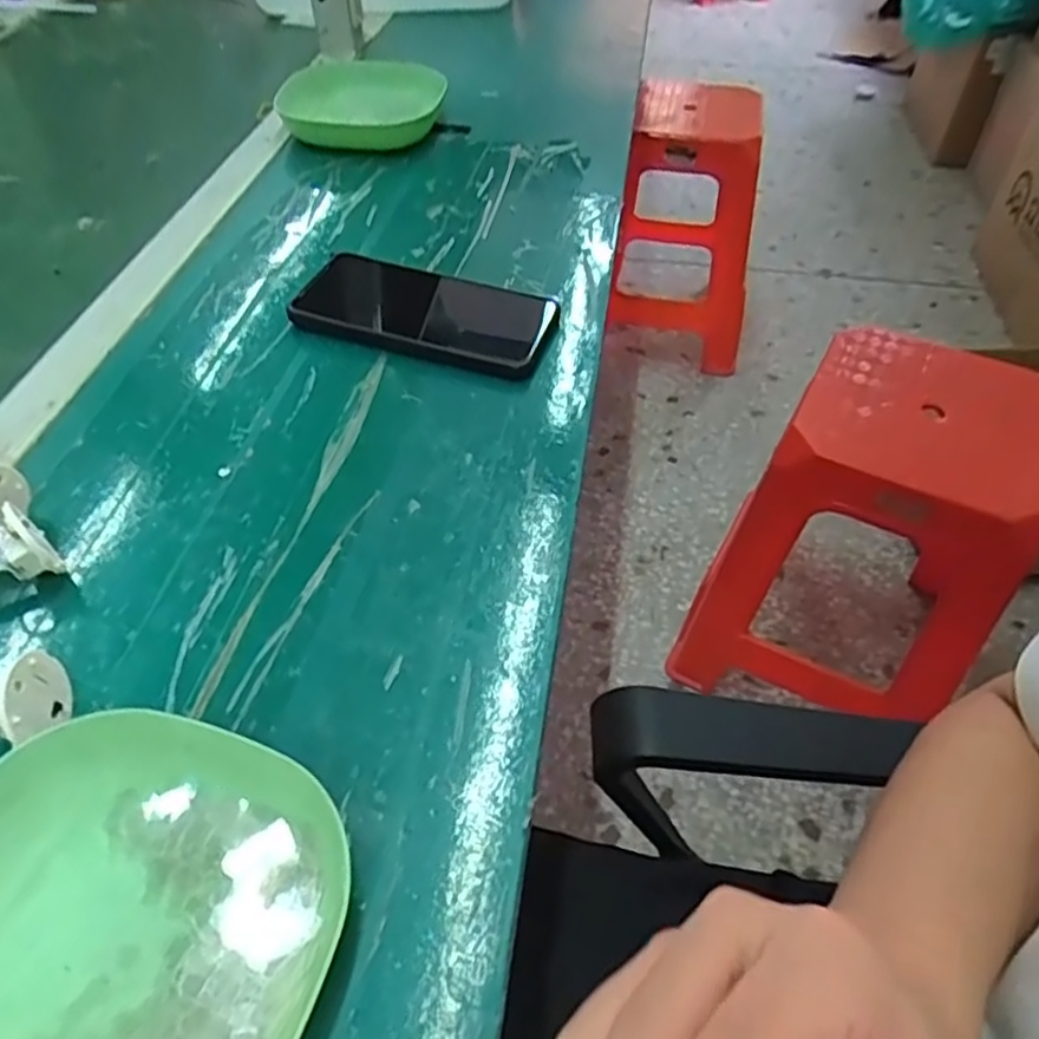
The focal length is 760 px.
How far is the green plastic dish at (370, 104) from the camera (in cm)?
65.9
